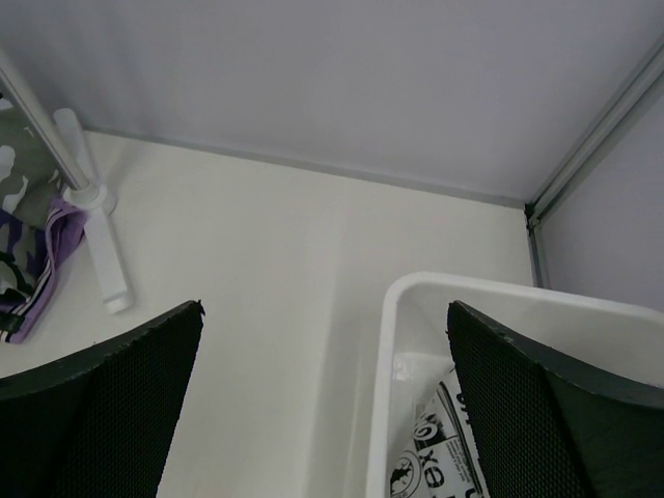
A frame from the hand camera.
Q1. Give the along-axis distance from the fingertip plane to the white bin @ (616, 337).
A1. Around 10.2 cm.

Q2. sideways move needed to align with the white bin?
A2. 27.5 cm to the right.

